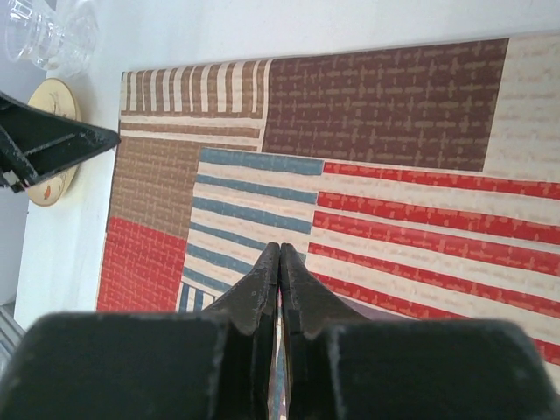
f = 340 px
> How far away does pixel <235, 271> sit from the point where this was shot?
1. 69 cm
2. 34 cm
2. 34 cm
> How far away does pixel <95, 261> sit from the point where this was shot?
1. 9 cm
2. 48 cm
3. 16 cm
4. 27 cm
2. 48 cm
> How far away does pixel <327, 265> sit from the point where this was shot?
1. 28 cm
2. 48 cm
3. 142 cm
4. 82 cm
1. 28 cm
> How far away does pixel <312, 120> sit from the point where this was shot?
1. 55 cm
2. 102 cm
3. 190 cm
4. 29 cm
4. 29 cm
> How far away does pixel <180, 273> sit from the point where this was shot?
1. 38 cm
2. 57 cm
1. 38 cm
